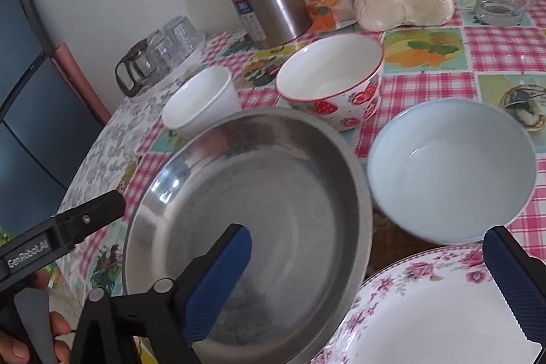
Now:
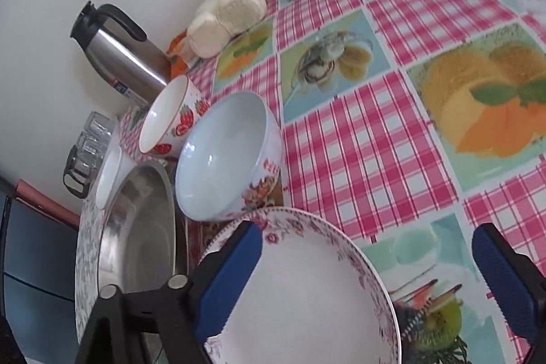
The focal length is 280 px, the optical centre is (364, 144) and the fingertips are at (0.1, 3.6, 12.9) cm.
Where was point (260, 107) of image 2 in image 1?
[514, 134]
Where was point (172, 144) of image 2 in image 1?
[339, 108]
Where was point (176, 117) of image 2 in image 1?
[362, 84]
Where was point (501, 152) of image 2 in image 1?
out of view
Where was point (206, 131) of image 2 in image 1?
[426, 122]
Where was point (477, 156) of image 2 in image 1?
out of view
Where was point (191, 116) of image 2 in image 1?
[374, 89]
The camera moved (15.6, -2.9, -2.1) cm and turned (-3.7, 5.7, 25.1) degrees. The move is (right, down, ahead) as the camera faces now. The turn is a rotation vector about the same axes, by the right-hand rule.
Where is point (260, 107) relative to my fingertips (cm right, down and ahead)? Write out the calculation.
Match in image 1: (514, 134)
Lens distortion: too large to triangulate
Estimated depth ~ 21.3 cm
Right of the camera ~ -8.4 cm
Down from the camera ~ -3.0 cm
Offset = (right, down, depth) - fingertips = (-8.4, -3.0, 21.3) - (0.1, 3.6, 12.9) = (-8.5, -6.6, 8.4) cm
Between the fingers? no
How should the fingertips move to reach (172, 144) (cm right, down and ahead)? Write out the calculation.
Match in image 1: (339, 108)
Lens distortion: too large to triangulate
Estimated depth ~ 26.3 cm
Right of the camera ~ -21.8 cm
Down from the camera ~ 0.0 cm
Offset = (right, down, depth) - fingertips = (-21.8, 0.0, 26.3) - (0.1, 3.6, 12.9) = (-21.9, -3.6, 13.4) cm
Between the fingers? no
